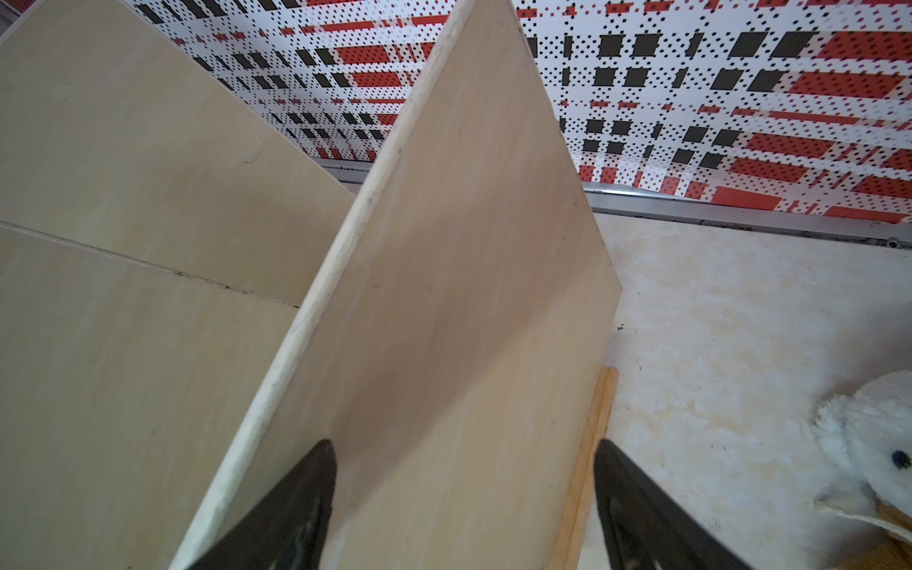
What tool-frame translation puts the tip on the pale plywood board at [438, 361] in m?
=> Along the gripper's own axes, the pale plywood board at [438, 361] is offset from the fingertips by 0.009 meters to the left, 0.001 meters up and 0.042 meters forward.
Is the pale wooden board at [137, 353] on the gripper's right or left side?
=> With respect to the fingers, the pale wooden board at [137, 353] is located on the left.
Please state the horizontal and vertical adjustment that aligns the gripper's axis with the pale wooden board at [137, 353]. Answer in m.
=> To center the pale wooden board at [137, 353] on the tool axis, the gripper moves 0.213 meters to the left and 0.046 meters down.
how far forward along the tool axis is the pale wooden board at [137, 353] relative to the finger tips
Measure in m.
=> The remaining forward travel before the fingers are even with the pale wooden board at [137, 353] is 0.103 meters.
